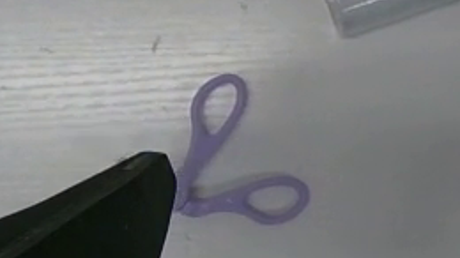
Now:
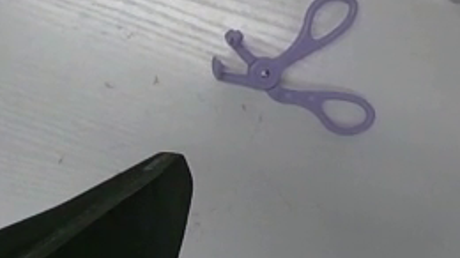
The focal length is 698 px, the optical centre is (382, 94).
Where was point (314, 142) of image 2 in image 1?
[252, 241]
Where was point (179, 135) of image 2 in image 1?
out of view
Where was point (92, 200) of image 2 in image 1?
on the gripper
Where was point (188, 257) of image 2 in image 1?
out of view
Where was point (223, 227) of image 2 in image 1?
out of view
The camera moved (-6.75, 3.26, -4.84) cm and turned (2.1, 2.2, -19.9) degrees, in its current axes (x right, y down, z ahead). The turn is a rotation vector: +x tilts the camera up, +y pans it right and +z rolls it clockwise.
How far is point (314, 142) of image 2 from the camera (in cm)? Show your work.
Match in image 1: (252, 241)
Lens distortion: small
Corrected for the turn = (252, 241) rotated by (-2.1, -2.2, 19.9) degrees = (176, 210)
Shift in x = 176 - 314 = -138 px
Pixels from centre = 176 - 382 = -206 px
Depth = (focal length * move right - pixels from centre * move ahead) / shift = (698 * (-6.75) - (-206) * (-4.84)) / (-138) = (-4711.5 - 997.04) / (-138) = -5708.54 / (-138) = 41.4 cm
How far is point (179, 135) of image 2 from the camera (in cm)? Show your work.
Match in image 1: out of view, so can't triangulate
Depth by eye ≈ 39.9 cm
